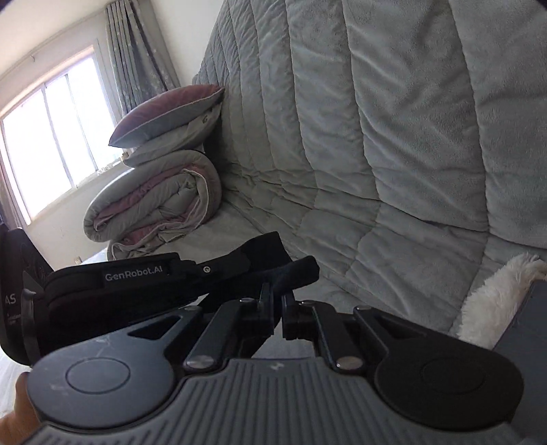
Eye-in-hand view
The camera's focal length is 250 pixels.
> Is it more than 30 centimetres from the camera to point <486, 157>? Yes or no?
no
> how far between point <289, 97> and the pink-topped pillow located at <171, 113>
Use centimeters. No need to be exact. Use a full sentence.
Taking depth into account, point <289, 97> and the pink-topped pillow located at <171, 113> are 50 centimetres apart.
> In the actual world, point <486, 157> is how far from point <381, 140> in centimeters? No need to be exact. Tell me briefly.
The distance of point <486, 157> from point <381, 140> is about 12 centimetres.
> I'd like the distance from the camera to the pink-topped pillow located at <171, 113>. Use centimeters. No need to be exact. Use a full sentence.
Along the camera's viewing axis, the pink-topped pillow located at <171, 113> is 70 centimetres out.
> So how far away from us is point <108, 84> in this picture in centimeters? No need to be exact. Tell me briefly.
The camera's distance to point <108, 84> comes out to 170 centimetres.
> Which is more close to camera, point <181, 144> or point <488, 207>? Use a full sentence.
In the comparison between point <181, 144> and point <488, 207>, the closer to the camera is point <488, 207>.
